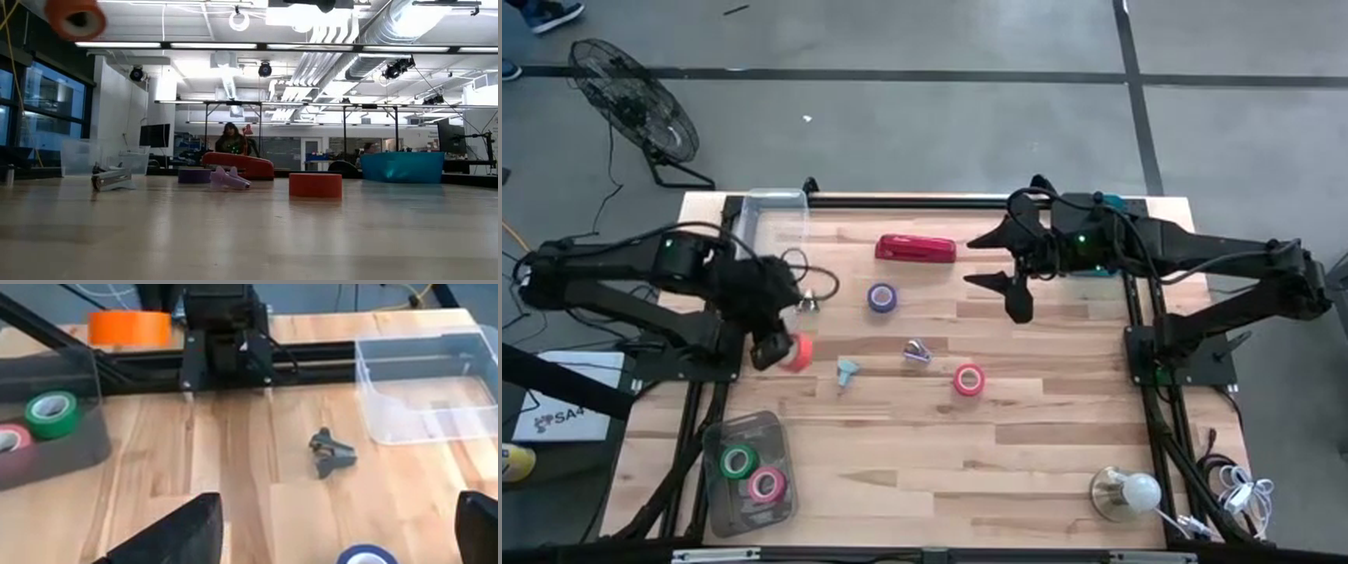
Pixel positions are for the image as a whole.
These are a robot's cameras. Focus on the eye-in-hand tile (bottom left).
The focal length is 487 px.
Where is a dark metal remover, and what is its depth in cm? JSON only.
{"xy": [328, 451], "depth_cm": 57.1}
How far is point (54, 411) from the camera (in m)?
0.60
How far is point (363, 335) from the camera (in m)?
0.77
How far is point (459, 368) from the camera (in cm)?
70.8
